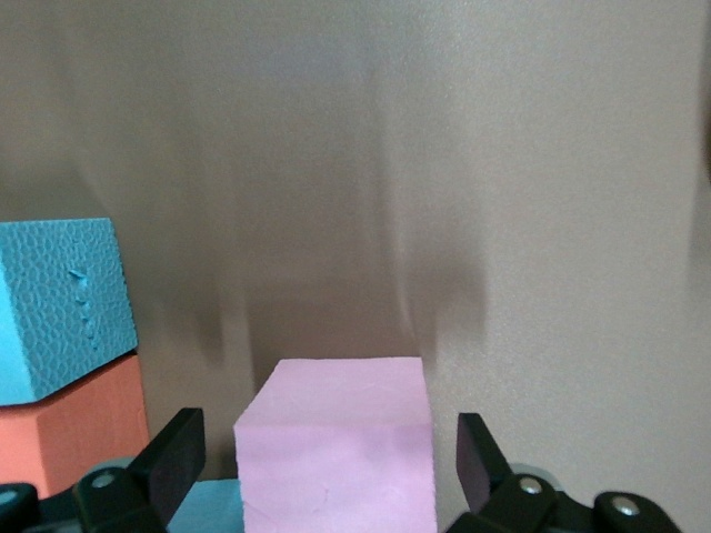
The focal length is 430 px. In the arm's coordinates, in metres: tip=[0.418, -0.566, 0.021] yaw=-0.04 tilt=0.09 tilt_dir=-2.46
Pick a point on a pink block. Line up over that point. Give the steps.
Pink block: at (333, 445)
Where the gripper would land: (332, 434)
Offset right in the picture ≈ 0.005 m
Offset up in the picture ≈ 0.015 m (as if seen from straight overhead; perspective puts the point's pixel below the landing spot)
Picture right, in the arm's axes = (cos(yaw), sin(yaw)) = (cos(-0.04), sin(-0.04)) = (0.999, -0.040)
Picture up, in the arm's axes = (-sin(yaw), cos(yaw)) = (0.040, 0.999)
Move = offset right × picture right + offset up × picture up = 0.005 × (0.999, -0.040) + 0.015 × (0.040, 0.999) = (0.006, 0.015) m
Goal = tip + move = (0.418, -0.566) + (0.006, 0.015) = (0.424, -0.551) m
Length of the move = √(0.006² + 0.015²) = 0.016 m
Lined up to begin with (within 0.02 m)? 0.016 < 0.02, so yes
